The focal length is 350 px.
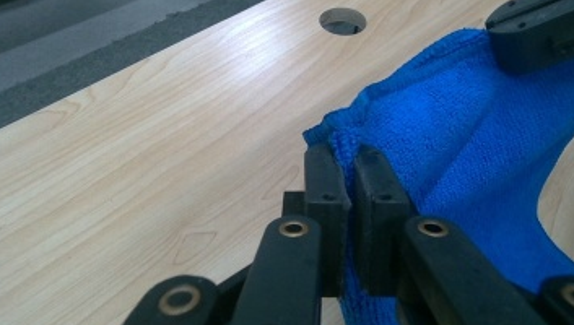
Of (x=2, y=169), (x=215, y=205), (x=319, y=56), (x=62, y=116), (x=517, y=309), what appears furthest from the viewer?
(x=319, y=56)

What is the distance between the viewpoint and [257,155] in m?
0.268

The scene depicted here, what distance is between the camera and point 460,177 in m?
0.132

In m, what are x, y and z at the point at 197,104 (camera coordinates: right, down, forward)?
(-0.074, -0.048, 0.298)

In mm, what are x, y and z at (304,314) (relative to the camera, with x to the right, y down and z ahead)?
(3, 21, 50)

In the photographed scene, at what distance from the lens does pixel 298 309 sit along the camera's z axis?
2.02 inches

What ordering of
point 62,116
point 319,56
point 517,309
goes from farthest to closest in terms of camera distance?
point 319,56
point 62,116
point 517,309

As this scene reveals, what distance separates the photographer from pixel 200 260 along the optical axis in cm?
22.3

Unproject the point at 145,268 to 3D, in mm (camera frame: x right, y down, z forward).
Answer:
(-86, 65, 221)

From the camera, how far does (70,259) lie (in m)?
0.226

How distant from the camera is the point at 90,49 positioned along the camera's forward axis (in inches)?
49.82

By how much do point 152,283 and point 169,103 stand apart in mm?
149

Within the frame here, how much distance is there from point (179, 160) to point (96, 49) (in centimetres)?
122.7

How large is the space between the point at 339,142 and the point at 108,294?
0.184 meters

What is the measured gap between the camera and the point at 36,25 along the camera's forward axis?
134.2 cm

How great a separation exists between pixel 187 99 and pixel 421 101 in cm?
22.7

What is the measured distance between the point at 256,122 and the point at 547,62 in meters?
0.199

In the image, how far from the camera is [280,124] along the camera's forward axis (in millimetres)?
284

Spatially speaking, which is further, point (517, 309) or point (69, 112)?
point (69, 112)

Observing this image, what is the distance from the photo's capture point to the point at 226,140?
0.904ft

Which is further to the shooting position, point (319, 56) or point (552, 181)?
point (319, 56)

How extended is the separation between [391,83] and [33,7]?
174.2 centimetres

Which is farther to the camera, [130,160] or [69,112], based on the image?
[69,112]
